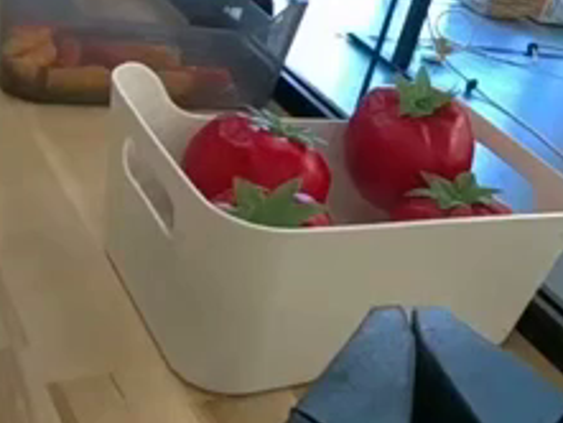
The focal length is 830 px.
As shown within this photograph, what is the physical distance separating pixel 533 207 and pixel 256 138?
137mm

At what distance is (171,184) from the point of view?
0.300m

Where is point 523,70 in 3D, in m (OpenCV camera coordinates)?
(1.289, -0.749, 4.289)

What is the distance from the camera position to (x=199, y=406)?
0.312 meters

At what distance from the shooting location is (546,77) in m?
4.313

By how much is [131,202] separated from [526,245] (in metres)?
0.167

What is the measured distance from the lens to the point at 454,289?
1.124 ft

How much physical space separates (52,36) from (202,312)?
9.60 inches

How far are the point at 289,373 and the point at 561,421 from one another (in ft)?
0.857

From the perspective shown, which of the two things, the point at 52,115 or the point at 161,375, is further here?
the point at 52,115

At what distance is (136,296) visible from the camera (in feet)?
1.152

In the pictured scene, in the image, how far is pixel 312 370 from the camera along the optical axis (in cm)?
33.2

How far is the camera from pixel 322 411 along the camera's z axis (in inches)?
2.90

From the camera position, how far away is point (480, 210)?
36.1cm

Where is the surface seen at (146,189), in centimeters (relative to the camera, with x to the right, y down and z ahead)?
(-5.3, -0.9, 33.9)

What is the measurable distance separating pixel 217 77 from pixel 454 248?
0.855 ft

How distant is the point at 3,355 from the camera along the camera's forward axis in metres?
0.310

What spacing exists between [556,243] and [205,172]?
158 millimetres

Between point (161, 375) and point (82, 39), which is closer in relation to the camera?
point (161, 375)

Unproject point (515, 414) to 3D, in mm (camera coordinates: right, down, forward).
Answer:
(21, 18, 72)
